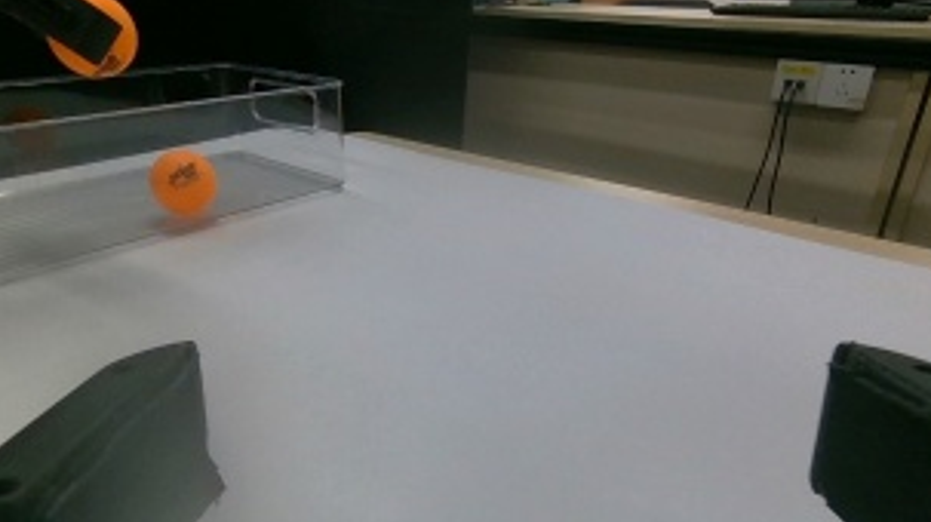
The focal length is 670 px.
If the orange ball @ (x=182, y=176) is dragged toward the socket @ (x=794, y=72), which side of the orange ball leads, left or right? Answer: right
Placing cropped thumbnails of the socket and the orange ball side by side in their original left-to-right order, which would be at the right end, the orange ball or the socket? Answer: the socket
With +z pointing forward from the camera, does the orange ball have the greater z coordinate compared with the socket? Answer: no
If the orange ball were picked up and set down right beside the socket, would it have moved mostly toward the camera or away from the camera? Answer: away from the camera
